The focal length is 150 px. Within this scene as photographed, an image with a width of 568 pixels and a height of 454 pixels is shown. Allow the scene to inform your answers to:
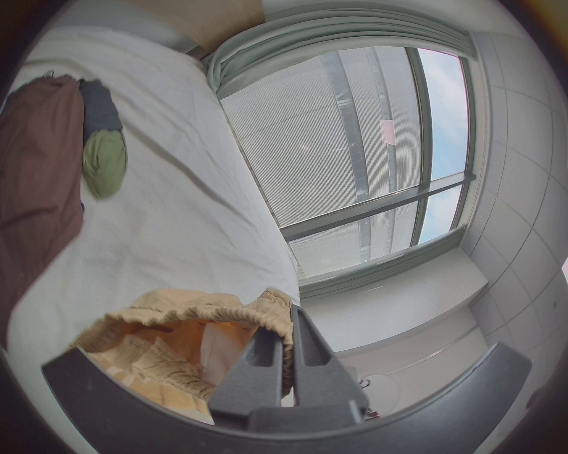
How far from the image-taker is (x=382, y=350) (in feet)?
4.304

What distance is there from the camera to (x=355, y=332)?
5.026 ft

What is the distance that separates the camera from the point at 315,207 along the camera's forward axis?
1.464 meters

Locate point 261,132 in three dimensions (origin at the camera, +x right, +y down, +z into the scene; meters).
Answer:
(-0.167, -0.720, 1.045)

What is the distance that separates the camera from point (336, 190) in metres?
1.364

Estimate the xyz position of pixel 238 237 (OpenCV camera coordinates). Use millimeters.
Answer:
(-195, 46, 643)

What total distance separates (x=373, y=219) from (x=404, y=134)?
868mm

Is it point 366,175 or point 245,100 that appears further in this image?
point 366,175

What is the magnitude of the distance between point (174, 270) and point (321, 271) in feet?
5.658

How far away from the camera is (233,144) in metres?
0.891

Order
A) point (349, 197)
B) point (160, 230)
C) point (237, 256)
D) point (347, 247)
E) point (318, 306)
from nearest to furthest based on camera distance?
point (160, 230)
point (237, 256)
point (349, 197)
point (347, 247)
point (318, 306)

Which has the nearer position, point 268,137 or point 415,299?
point 268,137

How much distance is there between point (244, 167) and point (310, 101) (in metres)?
0.688

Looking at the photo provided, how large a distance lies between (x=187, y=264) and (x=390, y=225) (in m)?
1.809

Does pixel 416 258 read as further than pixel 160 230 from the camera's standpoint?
Yes

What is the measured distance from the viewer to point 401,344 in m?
1.259

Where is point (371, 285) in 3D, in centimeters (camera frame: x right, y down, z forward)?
(120.7, 80.9, 186.7)

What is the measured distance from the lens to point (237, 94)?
2.814 ft

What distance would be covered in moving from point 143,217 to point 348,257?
1.832 m

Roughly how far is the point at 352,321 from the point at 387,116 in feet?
7.222

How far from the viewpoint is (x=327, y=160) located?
1.196 m

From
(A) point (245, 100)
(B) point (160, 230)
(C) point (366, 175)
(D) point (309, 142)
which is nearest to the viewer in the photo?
(B) point (160, 230)

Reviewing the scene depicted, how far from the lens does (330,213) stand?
4.898 ft
